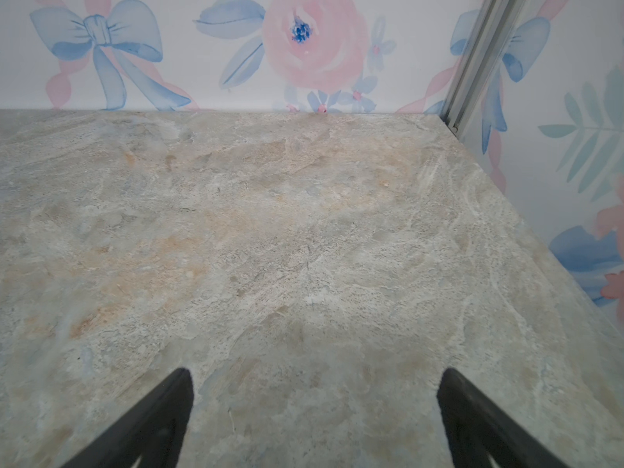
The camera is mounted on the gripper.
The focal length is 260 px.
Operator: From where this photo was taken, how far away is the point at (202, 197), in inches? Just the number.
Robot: 10.4
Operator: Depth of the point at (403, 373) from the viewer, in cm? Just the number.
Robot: 17.2
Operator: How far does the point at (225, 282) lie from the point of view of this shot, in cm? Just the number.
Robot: 20.6
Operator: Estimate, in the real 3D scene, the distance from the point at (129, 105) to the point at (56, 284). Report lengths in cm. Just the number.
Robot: 29.3
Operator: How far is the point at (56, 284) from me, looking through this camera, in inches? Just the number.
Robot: 7.8
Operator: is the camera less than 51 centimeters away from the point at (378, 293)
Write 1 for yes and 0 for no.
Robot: 1
